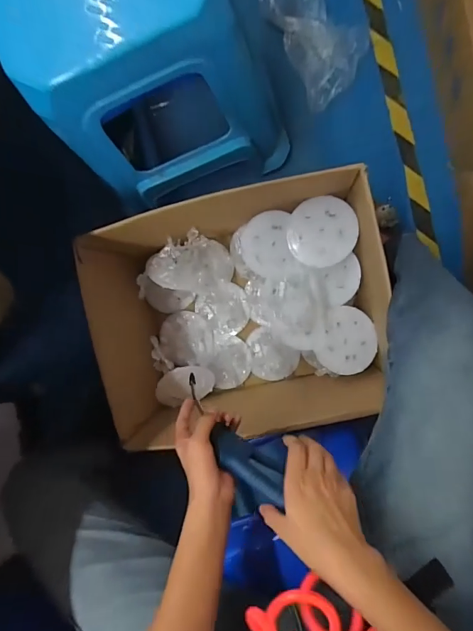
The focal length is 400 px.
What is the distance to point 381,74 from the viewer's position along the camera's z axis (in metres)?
0.939

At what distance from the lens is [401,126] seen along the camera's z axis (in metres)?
0.950

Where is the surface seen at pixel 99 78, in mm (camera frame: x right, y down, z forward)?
(-180, -311, 530)

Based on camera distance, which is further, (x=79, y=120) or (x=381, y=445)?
(x=79, y=120)

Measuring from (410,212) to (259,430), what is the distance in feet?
2.081

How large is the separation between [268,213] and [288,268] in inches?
4.58

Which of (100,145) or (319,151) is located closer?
(100,145)

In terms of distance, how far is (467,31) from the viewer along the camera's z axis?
30.34 inches

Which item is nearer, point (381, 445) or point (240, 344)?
point (381, 445)

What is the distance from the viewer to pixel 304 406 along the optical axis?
741 millimetres

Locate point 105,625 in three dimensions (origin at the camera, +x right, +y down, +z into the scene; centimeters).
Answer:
(-15.2, 36.0, 46.9)

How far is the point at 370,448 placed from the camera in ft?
1.661

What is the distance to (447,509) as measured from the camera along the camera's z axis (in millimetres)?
422

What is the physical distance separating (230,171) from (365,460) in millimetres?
656

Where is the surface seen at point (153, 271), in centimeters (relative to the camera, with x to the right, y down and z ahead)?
(-17.8, -9.5, 86.7)

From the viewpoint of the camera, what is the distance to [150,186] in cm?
79.6

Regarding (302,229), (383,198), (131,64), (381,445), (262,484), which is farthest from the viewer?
(383,198)

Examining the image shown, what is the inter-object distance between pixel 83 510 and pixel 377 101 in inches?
39.95

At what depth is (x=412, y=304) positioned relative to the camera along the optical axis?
0.557 meters

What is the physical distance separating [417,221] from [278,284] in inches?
15.98

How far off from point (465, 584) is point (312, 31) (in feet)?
3.373

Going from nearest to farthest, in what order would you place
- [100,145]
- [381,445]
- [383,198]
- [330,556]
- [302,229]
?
[330,556] → [381,445] → [100,145] → [302,229] → [383,198]

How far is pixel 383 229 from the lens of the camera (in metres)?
0.877
